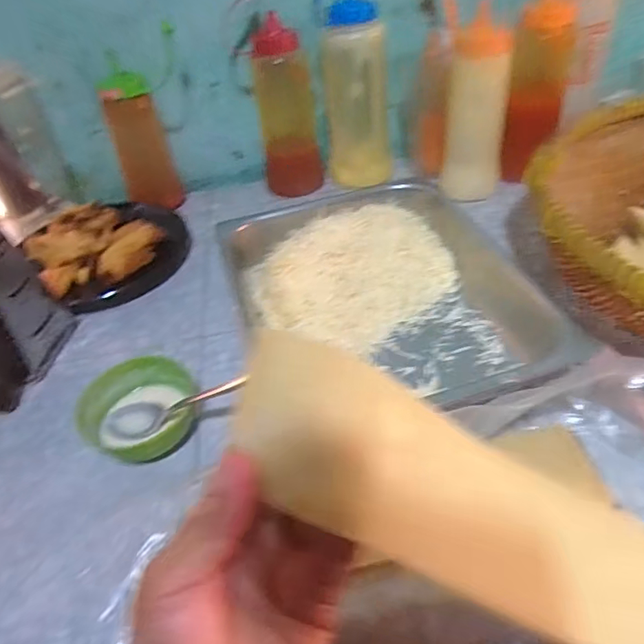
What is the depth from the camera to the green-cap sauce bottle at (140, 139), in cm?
68.5
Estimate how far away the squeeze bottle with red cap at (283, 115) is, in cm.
69.8
